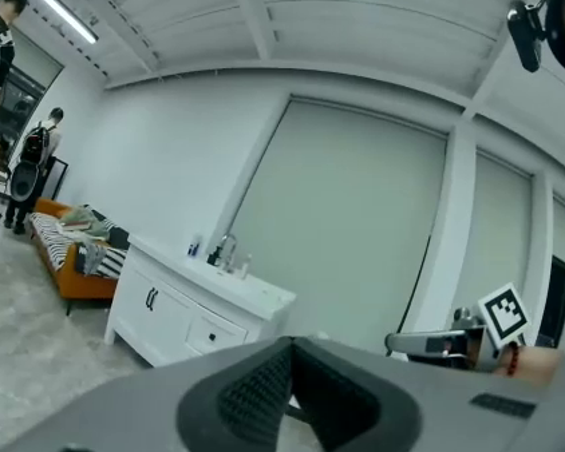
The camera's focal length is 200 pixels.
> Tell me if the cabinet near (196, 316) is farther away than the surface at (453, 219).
no
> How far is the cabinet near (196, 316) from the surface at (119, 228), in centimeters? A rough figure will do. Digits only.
159
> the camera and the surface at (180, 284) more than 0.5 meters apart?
yes
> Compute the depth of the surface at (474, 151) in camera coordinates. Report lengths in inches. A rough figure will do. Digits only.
49
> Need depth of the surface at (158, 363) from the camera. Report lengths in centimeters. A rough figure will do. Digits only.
90
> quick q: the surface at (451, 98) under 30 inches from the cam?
no
